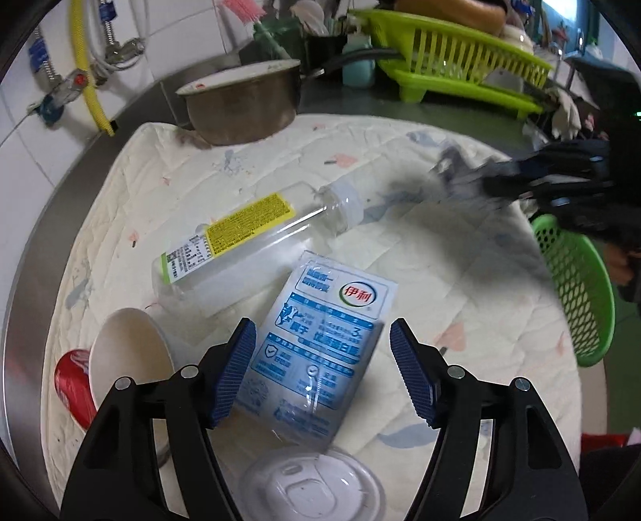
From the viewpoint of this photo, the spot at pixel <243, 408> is 11.0 centimeters away.
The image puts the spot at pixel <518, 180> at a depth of 12.8 centimeters.
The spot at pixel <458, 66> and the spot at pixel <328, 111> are 26.5 centimeters apart.
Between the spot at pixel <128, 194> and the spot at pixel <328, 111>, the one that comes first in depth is the spot at pixel <128, 194>.
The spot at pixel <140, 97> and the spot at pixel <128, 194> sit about 19.1 centimeters from each other.
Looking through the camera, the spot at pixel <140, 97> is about 26.3 centimeters away.
